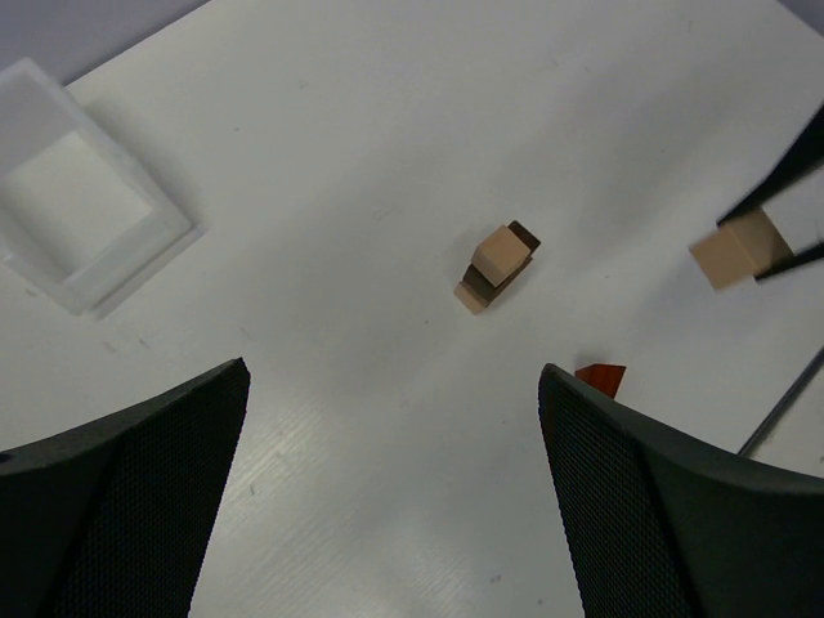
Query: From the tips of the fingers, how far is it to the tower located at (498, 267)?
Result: 240 millimetres
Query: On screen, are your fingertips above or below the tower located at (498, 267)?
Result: below
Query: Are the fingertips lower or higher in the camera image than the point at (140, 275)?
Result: lower
